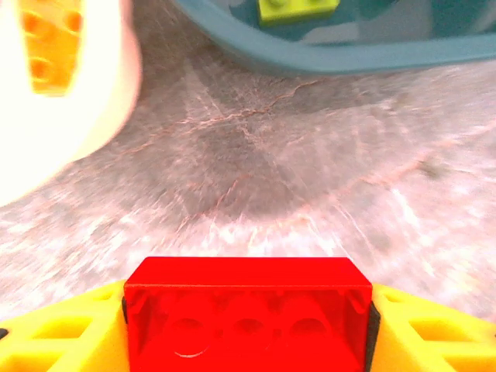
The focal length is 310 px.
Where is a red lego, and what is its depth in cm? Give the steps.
Pixel: (204, 314)
Edges: (127, 314), (368, 314)
Size in the image = 368 − 127 = 241 px
Real size ≈ 5.6 cm
Depth = focal length × real size / size in the image = 310 × 5.6 / 241 = 7.2 cm
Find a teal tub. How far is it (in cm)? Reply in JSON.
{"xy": [370, 35], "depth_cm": 13.1}
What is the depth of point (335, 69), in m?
0.071
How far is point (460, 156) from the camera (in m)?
0.145
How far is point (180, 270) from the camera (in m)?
0.080
